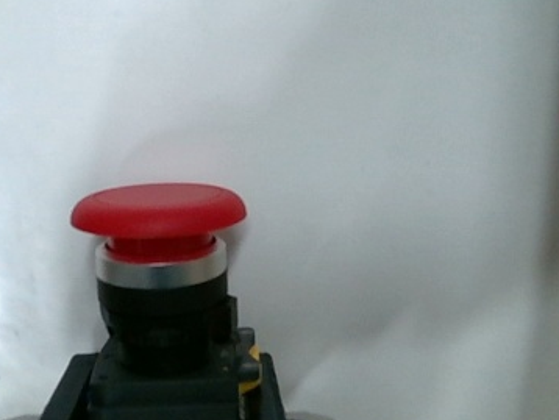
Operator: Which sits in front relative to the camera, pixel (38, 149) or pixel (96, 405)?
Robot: pixel (96, 405)
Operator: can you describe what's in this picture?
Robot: a red mushroom-shaped push button with a silvery ring sits on a black body in the lower left. behind it is a plain whitish background with soft shadows, and a bit of yellow shows near the black base.
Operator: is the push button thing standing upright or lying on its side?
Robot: it's standing upright.
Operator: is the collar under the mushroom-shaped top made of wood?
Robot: no, it looks like silvery metal
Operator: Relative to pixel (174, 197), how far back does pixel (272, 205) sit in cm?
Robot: By about 3.2 centimetres.
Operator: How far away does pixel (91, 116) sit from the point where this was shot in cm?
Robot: Somewhere near 16.3 centimetres.
